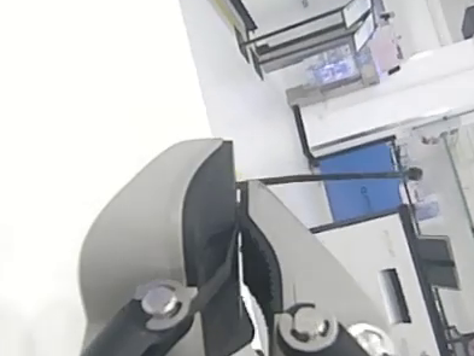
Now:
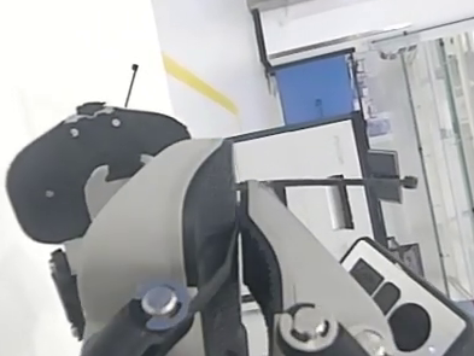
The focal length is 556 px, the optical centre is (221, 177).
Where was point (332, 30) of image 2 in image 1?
[371, 120]
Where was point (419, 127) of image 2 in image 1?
[469, 208]
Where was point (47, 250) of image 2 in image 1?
out of view
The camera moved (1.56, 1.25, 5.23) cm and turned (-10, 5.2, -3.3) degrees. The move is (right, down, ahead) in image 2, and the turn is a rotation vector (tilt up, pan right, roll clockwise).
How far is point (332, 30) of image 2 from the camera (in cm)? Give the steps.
In image 1: (371, 120)
Lens distortion: small
With the camera's turn undone = (371, 120) rotated by (10, -5.2, 3.3) degrees = (328, 29)
Disparity in x = 328 - 332 = -4 px, too small to triangulate
Depth ≈ 332.3 cm
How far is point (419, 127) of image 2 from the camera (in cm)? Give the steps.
In image 1: (469, 208)
Lens distortion: small
With the camera's turn undone = (469, 208) rotated by (10, -5.2, 3.3) degrees = (412, 124)
Disparity in x = 412 - 419 = -7 px, too small to triangulate
Depth ≈ 425.0 cm
